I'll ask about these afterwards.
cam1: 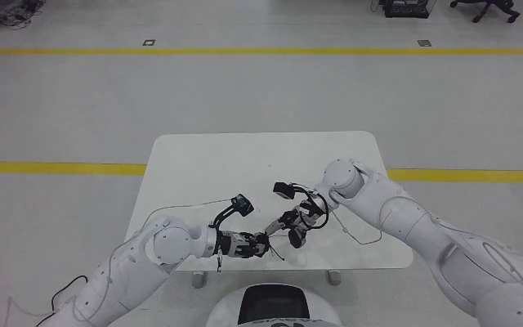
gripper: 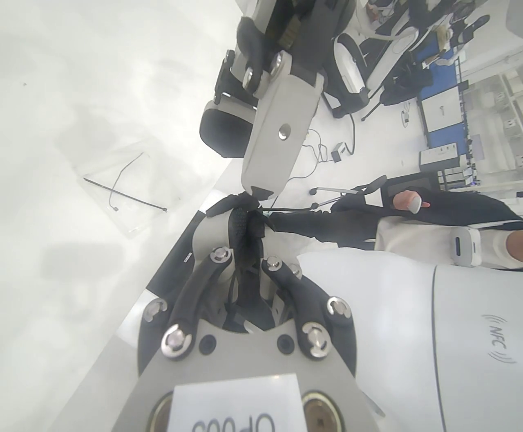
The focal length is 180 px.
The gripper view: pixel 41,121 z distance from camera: 20 centimetres
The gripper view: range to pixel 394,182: 118 centimetres
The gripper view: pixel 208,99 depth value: 34 centimetres
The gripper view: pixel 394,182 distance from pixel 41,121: 152 centimetres
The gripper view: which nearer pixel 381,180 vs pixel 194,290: pixel 194,290
